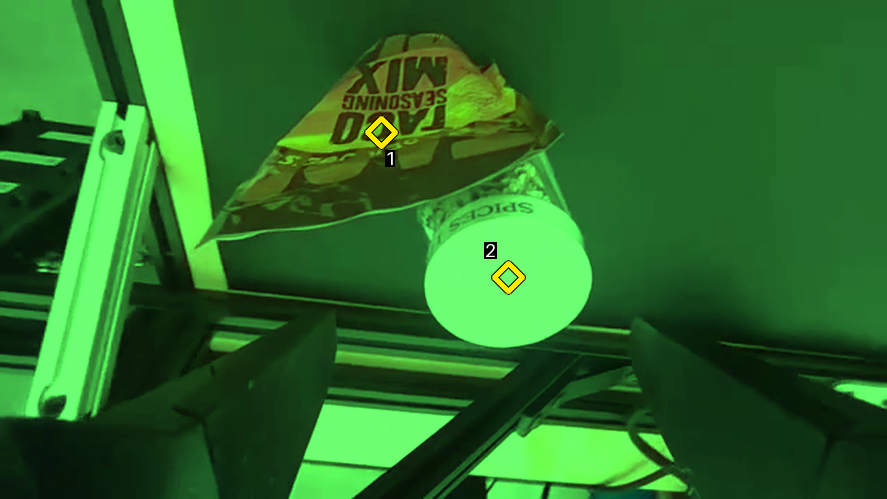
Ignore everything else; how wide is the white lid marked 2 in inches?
1.8
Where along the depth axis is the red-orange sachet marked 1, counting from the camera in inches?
5.3
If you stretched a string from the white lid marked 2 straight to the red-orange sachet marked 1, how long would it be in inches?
2.3
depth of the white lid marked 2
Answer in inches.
5.0
